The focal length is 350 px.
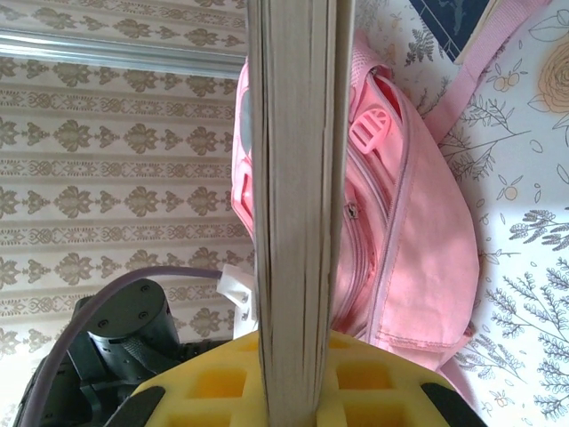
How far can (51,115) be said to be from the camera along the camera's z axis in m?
0.72

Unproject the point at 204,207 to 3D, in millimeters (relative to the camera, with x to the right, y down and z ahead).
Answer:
(-194, -13, 811)

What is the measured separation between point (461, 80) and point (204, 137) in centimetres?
64.2

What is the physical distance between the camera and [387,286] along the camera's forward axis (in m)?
0.27

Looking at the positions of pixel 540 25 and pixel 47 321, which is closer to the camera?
pixel 540 25

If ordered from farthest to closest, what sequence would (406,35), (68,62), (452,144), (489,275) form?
(68,62)
(406,35)
(452,144)
(489,275)

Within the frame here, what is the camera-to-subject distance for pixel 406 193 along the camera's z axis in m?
0.27

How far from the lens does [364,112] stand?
317mm

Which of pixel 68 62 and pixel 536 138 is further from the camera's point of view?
pixel 68 62

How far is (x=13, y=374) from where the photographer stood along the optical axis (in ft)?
2.23

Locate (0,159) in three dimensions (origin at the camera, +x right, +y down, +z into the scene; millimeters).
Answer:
(-576, -107, 689)

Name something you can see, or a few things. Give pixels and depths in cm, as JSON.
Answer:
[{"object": "blue book", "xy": [293, 178], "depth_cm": 4.8}]

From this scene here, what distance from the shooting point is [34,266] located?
0.70 m

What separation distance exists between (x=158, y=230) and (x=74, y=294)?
213 millimetres

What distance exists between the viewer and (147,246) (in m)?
0.77

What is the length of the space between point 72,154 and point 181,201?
0.802 ft

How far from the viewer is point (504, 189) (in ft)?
0.79

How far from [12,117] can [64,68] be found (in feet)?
0.47
